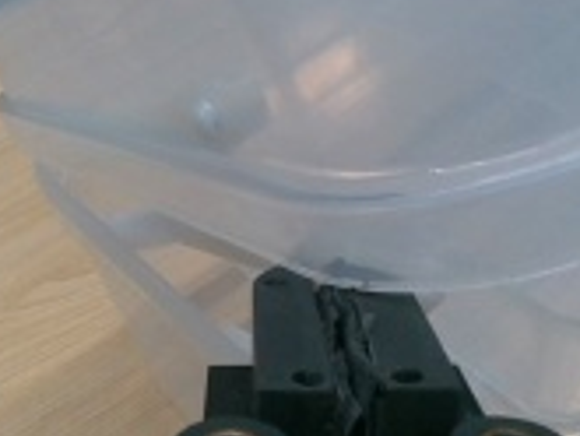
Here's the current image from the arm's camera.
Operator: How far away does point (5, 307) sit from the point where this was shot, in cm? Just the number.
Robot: 31.1
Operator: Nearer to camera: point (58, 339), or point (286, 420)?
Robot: point (286, 420)
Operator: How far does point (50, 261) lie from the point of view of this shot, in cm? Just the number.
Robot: 32.7
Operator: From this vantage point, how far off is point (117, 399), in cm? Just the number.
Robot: 27.4
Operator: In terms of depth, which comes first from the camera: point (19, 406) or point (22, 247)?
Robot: point (19, 406)
